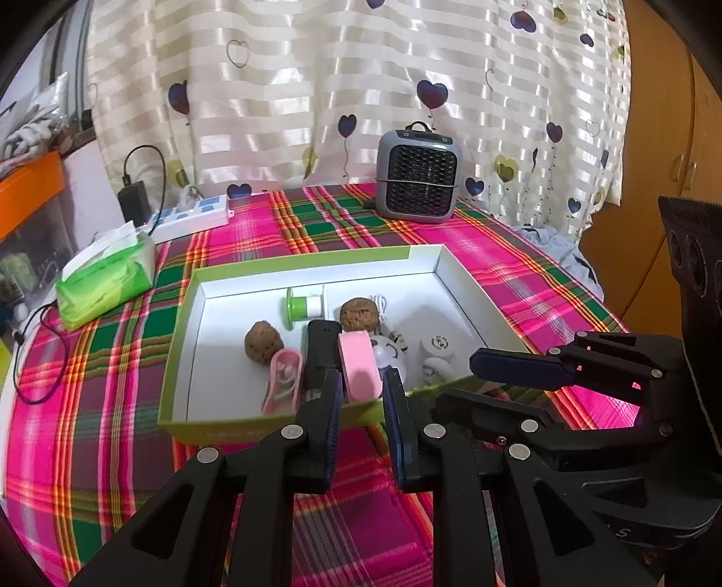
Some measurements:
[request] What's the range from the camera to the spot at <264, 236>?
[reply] 0.332 meters
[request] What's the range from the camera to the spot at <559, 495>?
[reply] 0.044 meters
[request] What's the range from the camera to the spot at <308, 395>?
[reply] 0.154 meters
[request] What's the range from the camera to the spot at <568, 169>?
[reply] 0.576 meters
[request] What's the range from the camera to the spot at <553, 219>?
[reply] 0.707 meters
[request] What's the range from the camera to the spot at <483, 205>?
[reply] 0.589 meters
